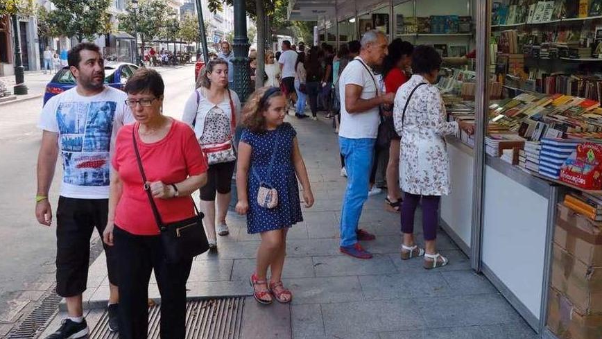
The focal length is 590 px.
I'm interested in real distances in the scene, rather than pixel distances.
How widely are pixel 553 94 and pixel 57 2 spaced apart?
28.9 meters

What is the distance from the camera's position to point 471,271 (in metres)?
4.59

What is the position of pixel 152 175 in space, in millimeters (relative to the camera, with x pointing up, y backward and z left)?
(-31, -2872, 724)

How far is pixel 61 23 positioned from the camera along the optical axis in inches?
1178

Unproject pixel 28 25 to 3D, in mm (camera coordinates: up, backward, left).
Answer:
(8950, -36428, 16890)

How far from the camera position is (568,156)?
10.4ft

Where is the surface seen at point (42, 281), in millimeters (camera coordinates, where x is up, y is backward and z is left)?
(-979, -5145, 2265)

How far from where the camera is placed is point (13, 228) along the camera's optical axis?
650cm

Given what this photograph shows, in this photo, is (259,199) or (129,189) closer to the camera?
(129,189)

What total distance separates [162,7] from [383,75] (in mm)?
51165

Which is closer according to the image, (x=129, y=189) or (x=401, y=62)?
(x=129, y=189)

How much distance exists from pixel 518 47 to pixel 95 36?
32300 millimetres

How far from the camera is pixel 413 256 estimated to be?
4907 millimetres

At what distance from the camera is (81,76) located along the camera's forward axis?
3462mm

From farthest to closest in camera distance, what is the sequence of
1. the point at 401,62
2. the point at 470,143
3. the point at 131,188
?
the point at 401,62, the point at 470,143, the point at 131,188

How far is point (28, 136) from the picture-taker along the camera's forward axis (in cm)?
1244

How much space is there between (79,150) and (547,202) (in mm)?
2738

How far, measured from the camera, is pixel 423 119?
14.4 feet

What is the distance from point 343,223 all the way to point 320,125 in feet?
28.3

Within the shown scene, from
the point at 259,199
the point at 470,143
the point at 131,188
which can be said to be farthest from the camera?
the point at 470,143

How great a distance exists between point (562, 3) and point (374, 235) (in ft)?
9.67

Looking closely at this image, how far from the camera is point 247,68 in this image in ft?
22.1

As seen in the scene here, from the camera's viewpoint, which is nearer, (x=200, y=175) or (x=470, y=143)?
(x=200, y=175)
